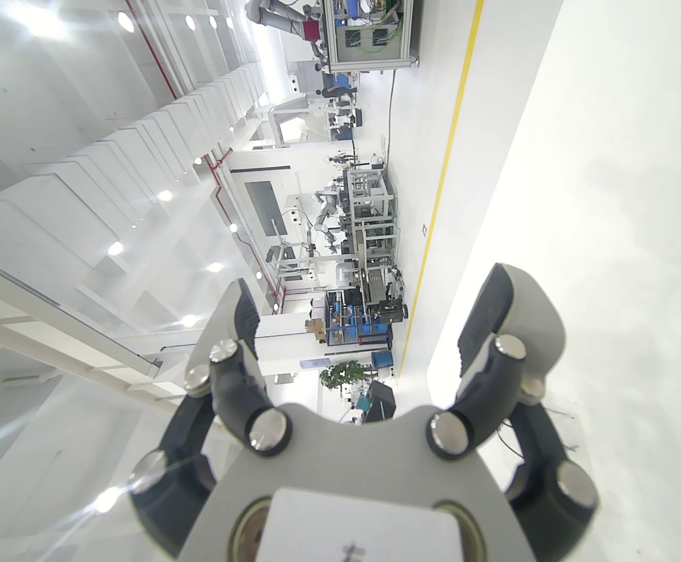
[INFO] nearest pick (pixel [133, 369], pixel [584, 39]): Pixel [584, 39]
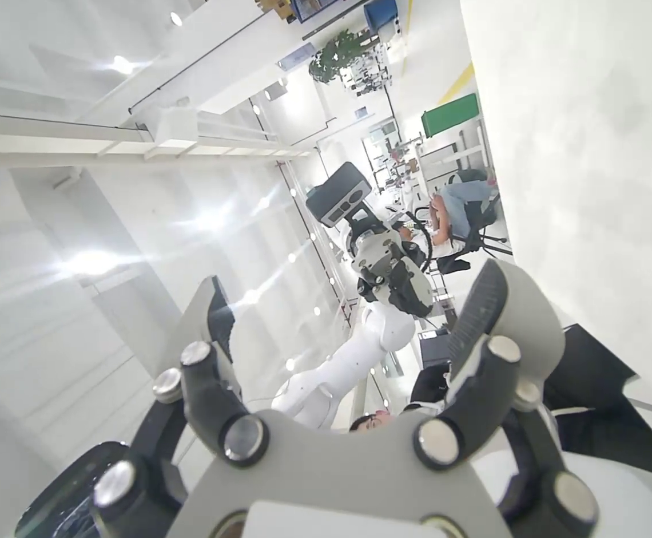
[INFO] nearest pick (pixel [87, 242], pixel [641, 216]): Pixel [641, 216]
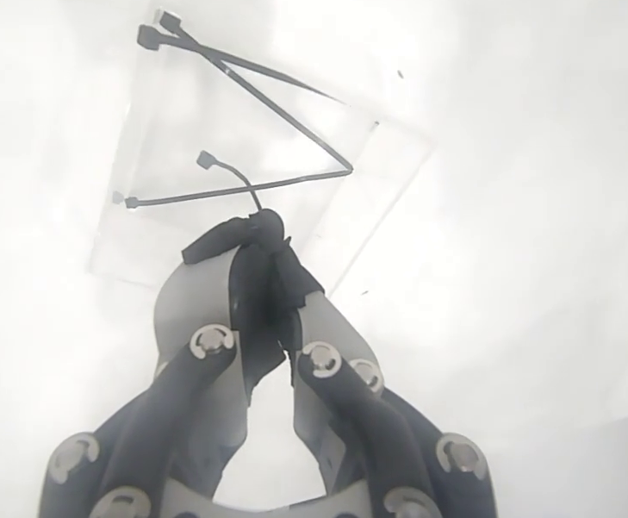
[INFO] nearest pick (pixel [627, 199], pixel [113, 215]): Pixel [113, 215]
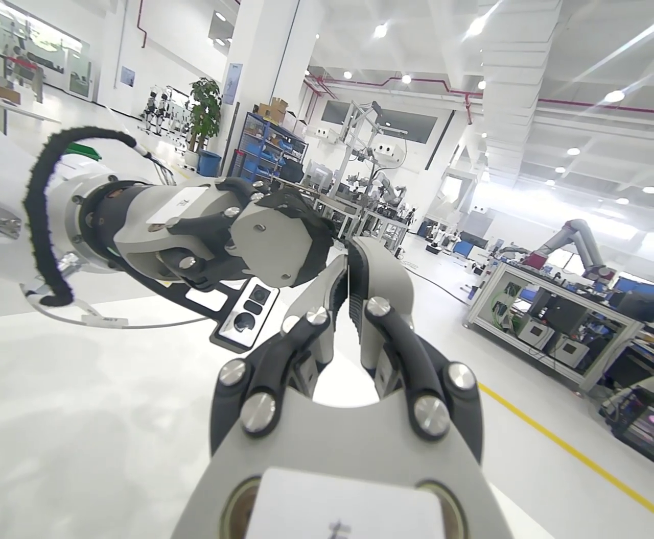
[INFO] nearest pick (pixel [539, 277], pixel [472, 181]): Pixel [539, 277]
